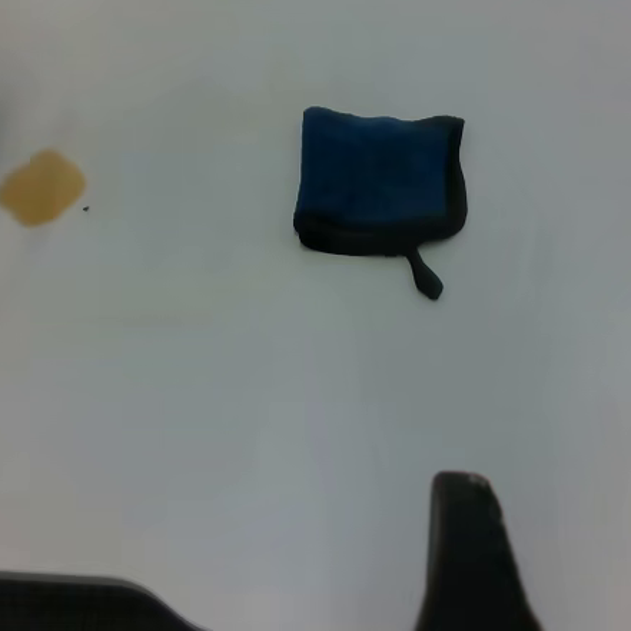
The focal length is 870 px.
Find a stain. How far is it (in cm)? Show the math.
Pixel: (39, 191)
Edges: (15, 215), (69, 160)
Span in pixels = sqrt((69 - 15)^2 + (215 - 160)^2) = 77 px
Physical span: about 5.6 cm
Distance = focal length * physical span / span in pixels = 870 * 5.6 / 77 = 63.3 cm
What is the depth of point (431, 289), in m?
0.542
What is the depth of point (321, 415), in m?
0.498
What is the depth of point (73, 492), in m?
0.480
